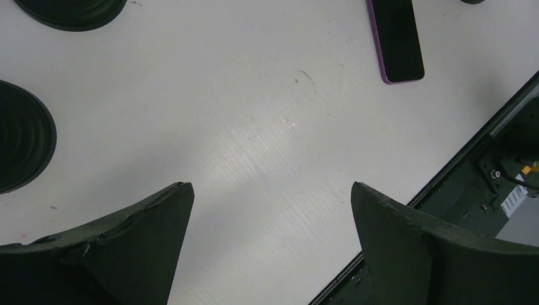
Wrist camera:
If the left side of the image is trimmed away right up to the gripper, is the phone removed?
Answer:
no
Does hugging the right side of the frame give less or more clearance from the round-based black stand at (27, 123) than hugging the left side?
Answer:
more
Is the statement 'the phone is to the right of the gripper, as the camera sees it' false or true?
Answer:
true
